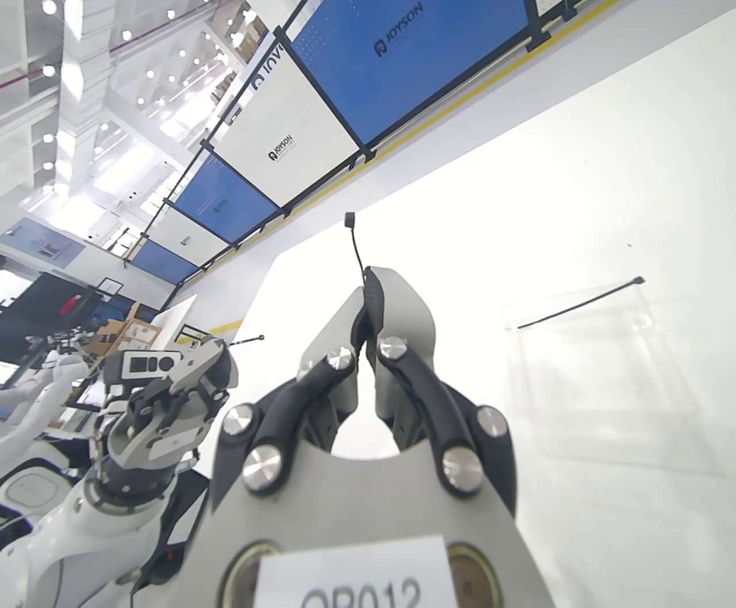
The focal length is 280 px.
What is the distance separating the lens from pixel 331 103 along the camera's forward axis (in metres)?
2.229

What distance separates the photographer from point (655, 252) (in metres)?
0.229

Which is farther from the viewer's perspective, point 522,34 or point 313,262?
point 522,34

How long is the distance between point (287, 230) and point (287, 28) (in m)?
1.660

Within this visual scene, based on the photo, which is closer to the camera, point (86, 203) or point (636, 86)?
point (636, 86)

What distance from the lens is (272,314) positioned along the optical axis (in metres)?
0.649

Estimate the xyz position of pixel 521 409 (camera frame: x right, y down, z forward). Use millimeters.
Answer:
(132, 105, 229)

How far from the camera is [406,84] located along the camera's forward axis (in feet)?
6.739

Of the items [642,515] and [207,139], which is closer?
[642,515]

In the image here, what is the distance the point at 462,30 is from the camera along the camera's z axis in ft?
5.693

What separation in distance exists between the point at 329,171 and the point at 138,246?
12.688ft

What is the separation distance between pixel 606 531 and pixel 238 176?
359.2 centimetres

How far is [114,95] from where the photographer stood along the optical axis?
12.654ft

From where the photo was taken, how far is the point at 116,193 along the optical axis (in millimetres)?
4760

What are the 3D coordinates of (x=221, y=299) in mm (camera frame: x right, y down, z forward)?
(-1888, 122, 3182)

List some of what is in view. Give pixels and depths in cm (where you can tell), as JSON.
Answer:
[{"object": "thin black zip tie", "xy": [245, 341]}, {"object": "white table", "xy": [574, 173], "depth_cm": 32.2}]

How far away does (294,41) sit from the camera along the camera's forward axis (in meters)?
1.919

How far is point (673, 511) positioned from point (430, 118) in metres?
2.498
